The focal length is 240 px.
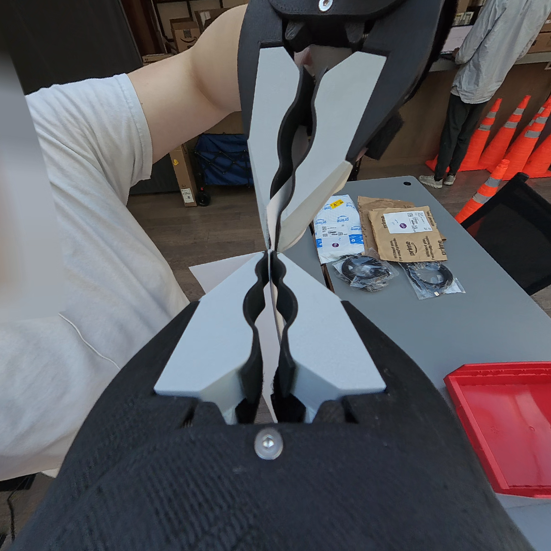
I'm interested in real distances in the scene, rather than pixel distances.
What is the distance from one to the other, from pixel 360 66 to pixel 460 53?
290.4 cm

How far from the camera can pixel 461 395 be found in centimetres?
53.4

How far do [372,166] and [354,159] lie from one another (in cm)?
354.3

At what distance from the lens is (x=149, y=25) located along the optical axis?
3.420m

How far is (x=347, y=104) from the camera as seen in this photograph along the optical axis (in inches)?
4.33

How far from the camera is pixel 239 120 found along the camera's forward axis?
265.0 cm

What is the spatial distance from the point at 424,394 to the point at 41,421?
0.374m

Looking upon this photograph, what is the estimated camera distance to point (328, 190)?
12.6cm

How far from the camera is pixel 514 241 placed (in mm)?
912

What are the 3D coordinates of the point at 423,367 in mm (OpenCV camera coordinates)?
(381, 236, 626)

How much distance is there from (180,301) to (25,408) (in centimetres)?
24.5

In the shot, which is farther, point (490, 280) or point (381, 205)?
point (381, 205)

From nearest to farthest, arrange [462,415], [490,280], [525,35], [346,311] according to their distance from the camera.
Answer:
[346,311] → [462,415] → [490,280] → [525,35]

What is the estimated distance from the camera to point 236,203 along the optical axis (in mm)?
2744

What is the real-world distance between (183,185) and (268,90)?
2810 millimetres

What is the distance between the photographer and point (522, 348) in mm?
644

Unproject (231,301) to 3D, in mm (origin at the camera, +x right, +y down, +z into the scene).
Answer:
(-17, 10, 95)

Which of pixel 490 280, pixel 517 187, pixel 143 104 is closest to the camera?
pixel 143 104

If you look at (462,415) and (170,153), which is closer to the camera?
(462,415)

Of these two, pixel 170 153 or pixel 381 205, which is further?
pixel 170 153

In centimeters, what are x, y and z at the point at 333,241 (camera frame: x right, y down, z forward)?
(22.0, -13.2, 91.8)

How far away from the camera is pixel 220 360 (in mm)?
72

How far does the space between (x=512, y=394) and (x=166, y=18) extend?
17.621ft
